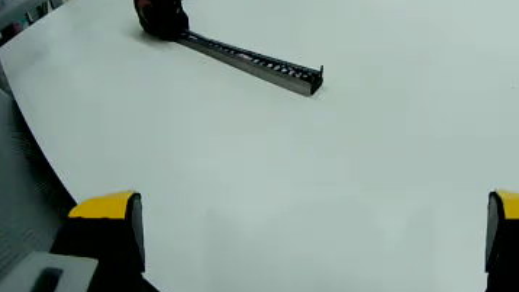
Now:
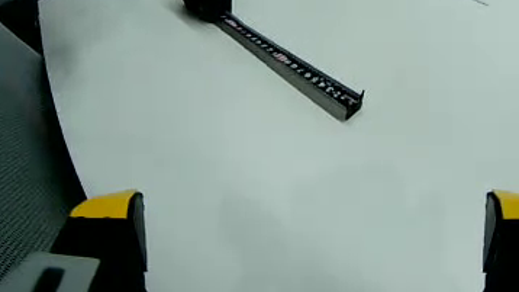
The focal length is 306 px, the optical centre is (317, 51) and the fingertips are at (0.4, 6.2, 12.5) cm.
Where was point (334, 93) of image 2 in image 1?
[296, 75]
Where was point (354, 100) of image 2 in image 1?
[315, 77]
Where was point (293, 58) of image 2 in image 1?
[254, 55]
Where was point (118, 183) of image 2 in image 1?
[112, 187]
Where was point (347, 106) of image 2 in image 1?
[310, 82]
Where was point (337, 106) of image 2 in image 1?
[300, 85]
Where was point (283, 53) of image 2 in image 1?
[244, 52]
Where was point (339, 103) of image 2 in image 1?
[303, 82]
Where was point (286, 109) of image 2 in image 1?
[255, 96]
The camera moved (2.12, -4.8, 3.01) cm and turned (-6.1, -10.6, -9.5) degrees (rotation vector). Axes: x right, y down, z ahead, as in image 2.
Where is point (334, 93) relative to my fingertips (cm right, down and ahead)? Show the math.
Same point in image 1: (296, 75)
Lens distortion: small
Corrected for the turn = (296, 75) rotated by (6.1, 10.6, 9.5) degrees = (352, 43)
Parallax in y = 43 - 93 = -50 px
Pixels from centre = 43 - 51 = -8 px
Depth = (focal length · move down - pixels from centre · move ahead) / parallax = (306 · (-4.8) - (-8) · 3.01) / (-50) = (-1468.8 - (-24.08)) / (-50) = -1444.72 / (-50) = 28.9 cm
Right of the camera = (x - centre x) · depth / focal length = (334 - 317) · 28.9 / 306 = 1.6 cm
Down from the camera = (y - centre y) · depth / focal length = (93 - 51) · 28.9 / 306 = 4.0 cm
From the fingertips = (right, down, depth) - fingertips = (1.6, 4.0, 28.9) - (0.4, 6.2, 12.5) = (1.2, -2.2, 16.4) cm
Is that point where the fingertips would close? no
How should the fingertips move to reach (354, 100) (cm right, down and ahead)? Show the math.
Same point in image 1: (315, 77)
Lens distortion: small
Corrected for the turn = (315, 77) rotated by (6.1, 10.6, 9.5) degrees = (370, 49)
Parallax in y = 49 - 100 = -51 px
Pixels from centre = 49 - 51 = -2 px
Depth = (focal length · move down - pixels from centre · move ahead) / parallax = (306 · (-4.8) - (-2) · 3.01) / (-51) = (-1468.8 - (-6.02)) / (-51) = -1462.78 / (-51) = 28.7 cm
Right of the camera = (x - centre x) · depth / focal length = (354 - 317) · 28.7 / 306 = 3.5 cm
Down from the camera = (y - centre y) · depth / focal length = (100 - 51) · 28.7 / 306 = 4.6 cm
From the fingertips = (right, down, depth) - fingertips = (3.5, 4.6, 28.7) - (0.4, 6.2, 12.5) = (3.1, -1.6, 16.2) cm
Is that point where the fingertips would close? no
